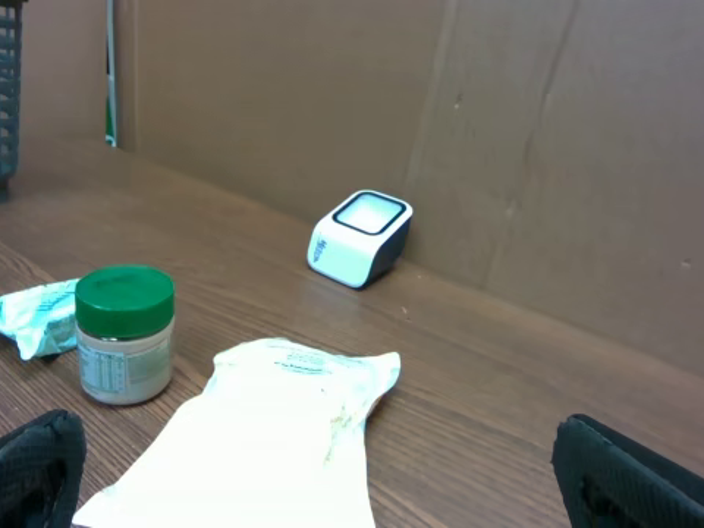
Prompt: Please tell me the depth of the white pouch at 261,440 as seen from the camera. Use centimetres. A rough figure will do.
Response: 30 cm

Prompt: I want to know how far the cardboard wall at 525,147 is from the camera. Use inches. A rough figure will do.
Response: 23 in

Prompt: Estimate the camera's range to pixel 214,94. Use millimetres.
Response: 832 mm

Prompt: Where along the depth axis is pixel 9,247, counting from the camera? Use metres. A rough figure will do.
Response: 0.51 m

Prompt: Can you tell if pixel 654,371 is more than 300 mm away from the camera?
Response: Yep

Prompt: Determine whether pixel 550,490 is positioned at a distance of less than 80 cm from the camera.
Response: Yep

